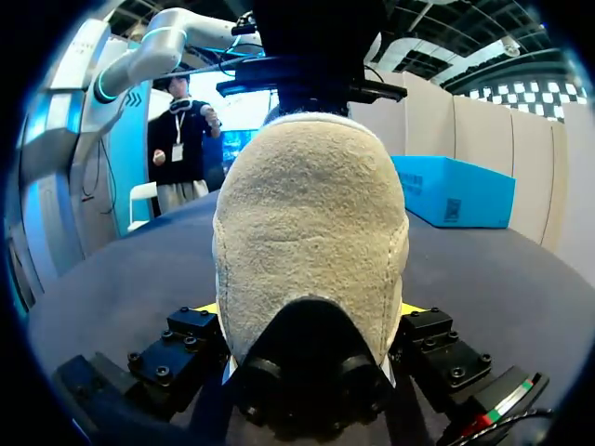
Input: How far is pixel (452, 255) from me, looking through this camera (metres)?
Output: 0.224 m.
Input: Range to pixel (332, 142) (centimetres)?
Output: 6.1 cm.
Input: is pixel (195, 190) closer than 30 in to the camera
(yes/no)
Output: No.
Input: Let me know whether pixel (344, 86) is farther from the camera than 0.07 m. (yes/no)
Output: Yes.
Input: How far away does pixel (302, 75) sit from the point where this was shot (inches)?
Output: 3.9 in.
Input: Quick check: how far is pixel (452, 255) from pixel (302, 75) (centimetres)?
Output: 27.8 cm.
